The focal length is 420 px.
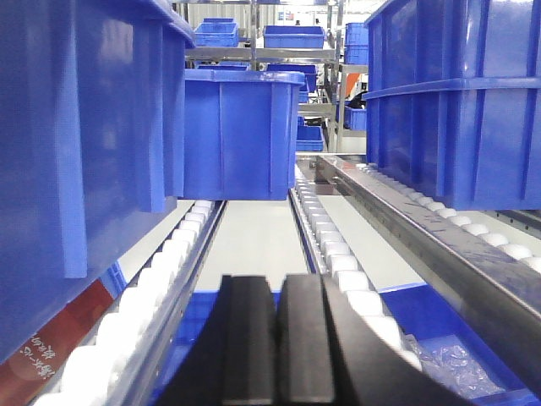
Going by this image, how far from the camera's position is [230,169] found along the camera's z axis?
57.3 cm

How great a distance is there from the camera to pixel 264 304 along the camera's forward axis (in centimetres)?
9.8

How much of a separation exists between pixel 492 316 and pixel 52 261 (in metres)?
0.27

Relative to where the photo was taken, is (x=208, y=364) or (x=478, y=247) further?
(x=478, y=247)

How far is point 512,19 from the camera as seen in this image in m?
0.52

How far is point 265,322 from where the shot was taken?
0.09m

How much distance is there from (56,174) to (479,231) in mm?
407

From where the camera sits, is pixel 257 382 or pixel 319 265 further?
pixel 319 265

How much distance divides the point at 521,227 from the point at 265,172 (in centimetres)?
35.9

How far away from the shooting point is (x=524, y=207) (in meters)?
0.56

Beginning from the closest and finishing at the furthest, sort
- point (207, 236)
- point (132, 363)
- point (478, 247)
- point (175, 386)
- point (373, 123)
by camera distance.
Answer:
point (175, 386)
point (132, 363)
point (478, 247)
point (207, 236)
point (373, 123)

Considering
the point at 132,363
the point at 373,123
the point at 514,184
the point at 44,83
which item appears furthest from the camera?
the point at 373,123

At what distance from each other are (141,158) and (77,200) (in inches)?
4.45

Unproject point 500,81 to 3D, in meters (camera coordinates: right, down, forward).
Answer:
(0.284, -0.134, 0.521)

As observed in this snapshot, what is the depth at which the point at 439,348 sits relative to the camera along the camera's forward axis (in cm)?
97.3

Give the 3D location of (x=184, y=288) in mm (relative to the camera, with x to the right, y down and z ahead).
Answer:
(-69, 80, 338)

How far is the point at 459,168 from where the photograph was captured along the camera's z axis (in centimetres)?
55.3

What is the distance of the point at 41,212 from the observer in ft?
0.69

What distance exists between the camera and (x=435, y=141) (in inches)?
23.57

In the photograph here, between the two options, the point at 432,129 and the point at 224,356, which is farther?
the point at 432,129

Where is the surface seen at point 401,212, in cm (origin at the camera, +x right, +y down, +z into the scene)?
(15.4, 2.7, 49.5)

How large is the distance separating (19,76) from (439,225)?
343mm

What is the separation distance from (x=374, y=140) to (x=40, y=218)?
79.6cm
